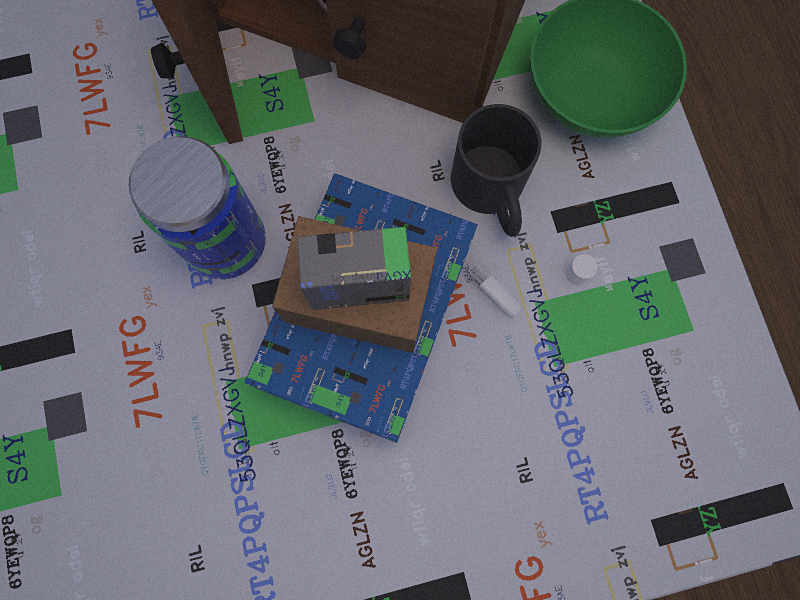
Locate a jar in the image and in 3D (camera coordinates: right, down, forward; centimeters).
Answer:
(197, 206), at (-14.3, -6.6, 47.4)

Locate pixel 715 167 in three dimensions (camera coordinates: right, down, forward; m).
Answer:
(0.760, -0.319, 1.620)

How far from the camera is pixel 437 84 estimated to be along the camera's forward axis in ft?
1.95

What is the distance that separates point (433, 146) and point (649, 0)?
138.7 cm

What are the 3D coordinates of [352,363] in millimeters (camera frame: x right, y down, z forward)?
(-38, 50, 533)

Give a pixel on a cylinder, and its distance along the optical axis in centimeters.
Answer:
(581, 269), 58.8 centimeters

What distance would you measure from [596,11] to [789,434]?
419 mm

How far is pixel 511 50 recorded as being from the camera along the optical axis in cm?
66.3

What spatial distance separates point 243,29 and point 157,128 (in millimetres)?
131

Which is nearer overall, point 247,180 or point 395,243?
point 395,243

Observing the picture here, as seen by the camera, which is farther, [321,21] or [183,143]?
[321,21]

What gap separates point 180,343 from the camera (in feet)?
1.96

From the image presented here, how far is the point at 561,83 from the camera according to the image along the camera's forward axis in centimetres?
65.1

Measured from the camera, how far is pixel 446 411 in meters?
0.58

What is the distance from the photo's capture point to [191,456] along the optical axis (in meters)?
0.57

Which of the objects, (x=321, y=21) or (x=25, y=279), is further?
(x=321, y=21)

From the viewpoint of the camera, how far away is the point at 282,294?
1.581 ft

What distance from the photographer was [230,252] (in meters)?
0.55

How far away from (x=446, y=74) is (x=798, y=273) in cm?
133.3
